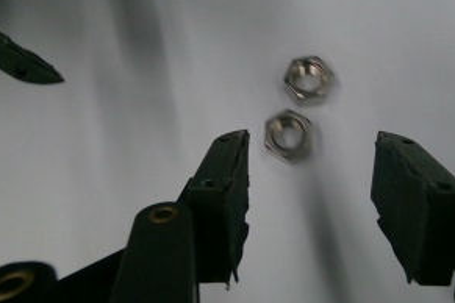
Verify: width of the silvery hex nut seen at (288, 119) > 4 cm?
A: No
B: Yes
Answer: A
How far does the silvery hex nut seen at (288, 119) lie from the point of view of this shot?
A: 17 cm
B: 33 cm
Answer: A
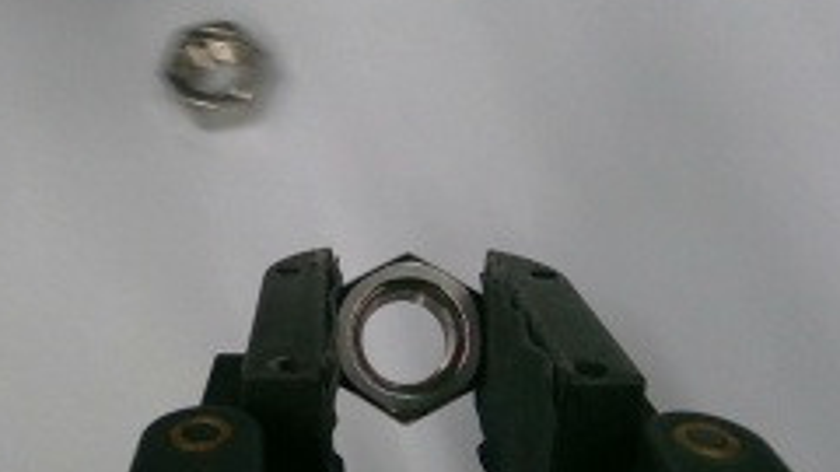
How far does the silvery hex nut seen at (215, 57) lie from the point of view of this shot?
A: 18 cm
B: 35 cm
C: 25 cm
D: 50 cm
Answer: A
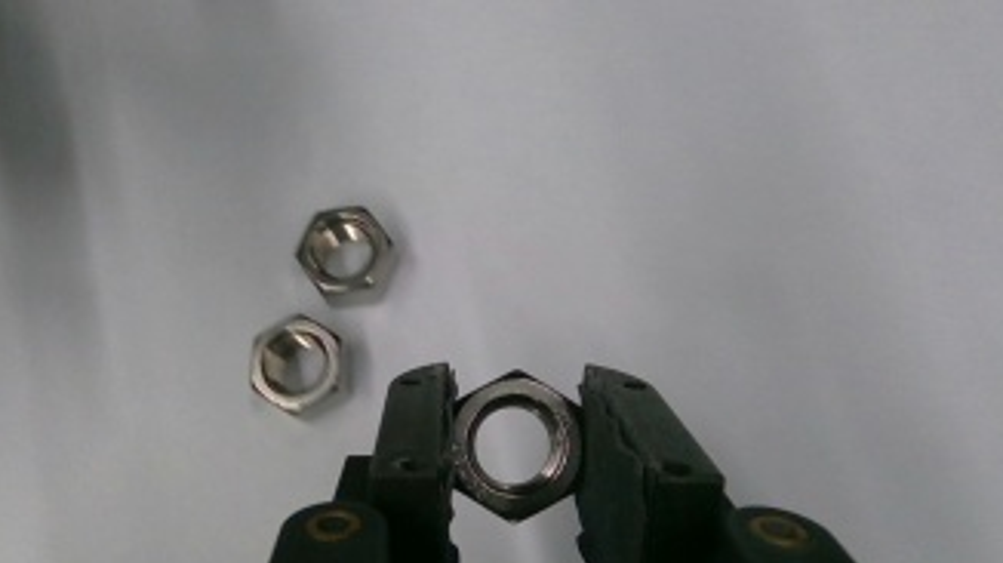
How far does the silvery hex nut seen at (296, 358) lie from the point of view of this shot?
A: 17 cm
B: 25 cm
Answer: A
